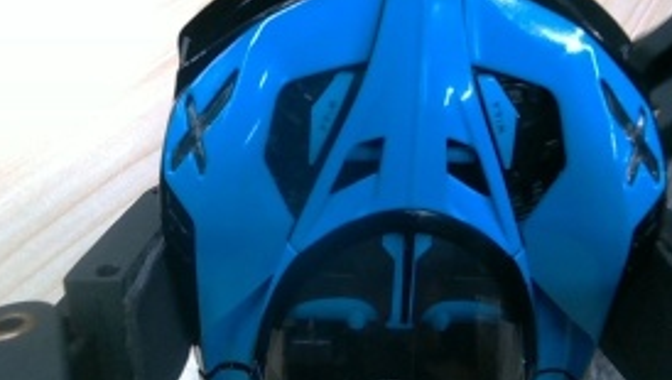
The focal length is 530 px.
viewer distance to the surface at x=234, y=310 = 74 millimetres
spatial distance the surface at x=356, y=143 to the surface at x=234, y=310 = 29 millimetres
distance between the surface at x=521, y=3 and the surface at x=253, y=297 = 51 millimetres
depth reading for the surface at x=521, y=3 = 62 millimetres
the surface at x=619, y=236 observed depth = 67 millimetres
